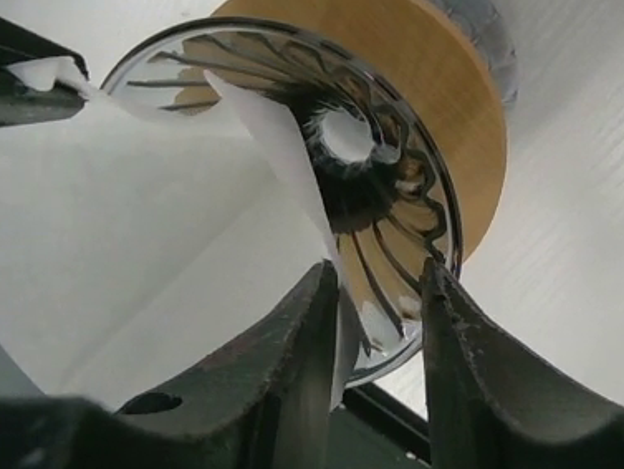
From the camera, how far is the spot at pixel (513, 302)?
About 34.1 centimeters
What's the z-distance of the spot at pixel (305, 120) from the camera?
About 23.5 centimeters
Check whether the distance from the camera to the spot at pixel (272, 373) is below 10 centimeters.
Yep
Could you figure out which of the spot at pixel (321, 304) and the spot at pixel (396, 42) is farther away?
The spot at pixel (396, 42)
In this picture, how far from the camera is the spot at pixel (426, 441)?
About 40.8 centimeters
Distance of the spot at pixel (302, 285) from camera < 7 centimeters?
Nope
